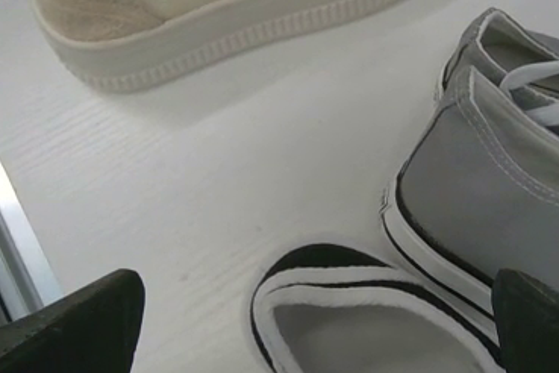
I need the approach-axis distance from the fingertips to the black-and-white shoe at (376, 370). 4.2 centimeters.
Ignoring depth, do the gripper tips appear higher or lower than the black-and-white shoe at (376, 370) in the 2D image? Higher.
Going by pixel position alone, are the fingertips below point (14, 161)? Yes.
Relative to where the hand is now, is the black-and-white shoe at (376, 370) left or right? Right.
